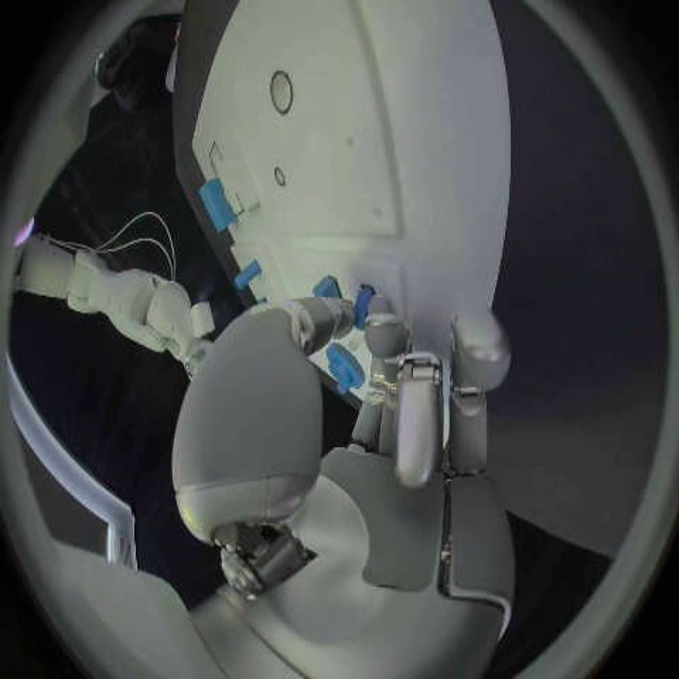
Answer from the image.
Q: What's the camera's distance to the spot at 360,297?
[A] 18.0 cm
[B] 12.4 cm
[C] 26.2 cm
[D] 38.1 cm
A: B
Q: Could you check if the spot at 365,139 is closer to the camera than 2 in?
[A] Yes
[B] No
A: B
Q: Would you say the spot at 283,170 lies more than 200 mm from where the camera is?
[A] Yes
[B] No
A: B
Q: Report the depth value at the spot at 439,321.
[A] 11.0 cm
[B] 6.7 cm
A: A
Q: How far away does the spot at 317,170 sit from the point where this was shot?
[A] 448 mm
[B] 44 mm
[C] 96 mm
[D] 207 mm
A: C
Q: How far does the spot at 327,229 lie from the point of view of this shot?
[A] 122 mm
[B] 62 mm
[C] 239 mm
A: A
